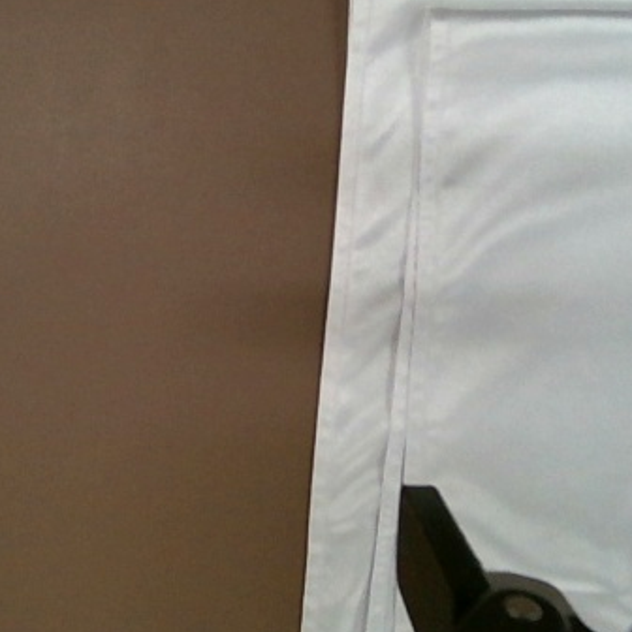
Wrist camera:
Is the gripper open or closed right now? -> I can't tell, because only part of the gripper is in view.
In the approach direction, what's the distance between the fingertips and the layered cloth located at 619,313 in inches? Round it. -> Around 11 inches
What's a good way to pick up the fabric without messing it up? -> Pinch an edge gently and lift slowly
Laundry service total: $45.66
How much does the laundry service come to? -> The laundry service comes to $45.66.
Does reaching the layered cloth located at 619,313 mean moving the hand left or right? -> Right
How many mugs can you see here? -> None
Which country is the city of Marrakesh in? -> Morocco
